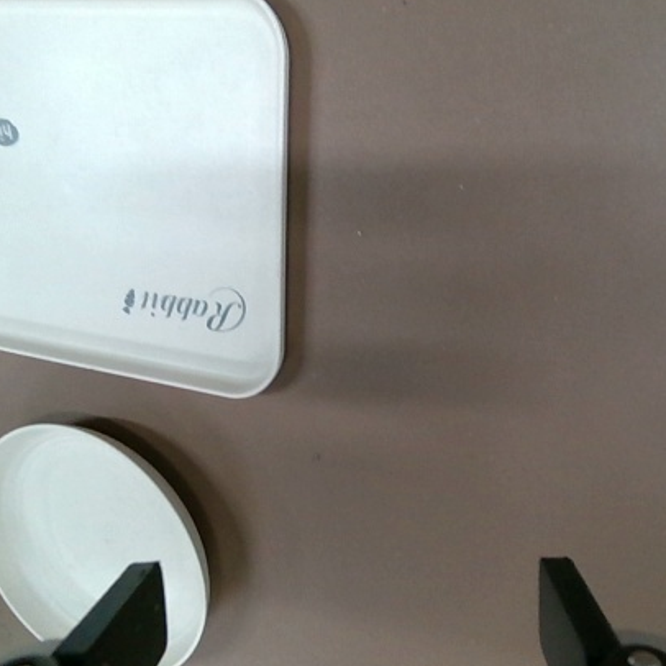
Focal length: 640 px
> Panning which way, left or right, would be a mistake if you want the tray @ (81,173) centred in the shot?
right
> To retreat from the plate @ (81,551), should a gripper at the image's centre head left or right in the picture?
right
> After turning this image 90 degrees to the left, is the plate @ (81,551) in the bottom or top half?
bottom
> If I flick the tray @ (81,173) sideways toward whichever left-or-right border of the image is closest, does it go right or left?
left
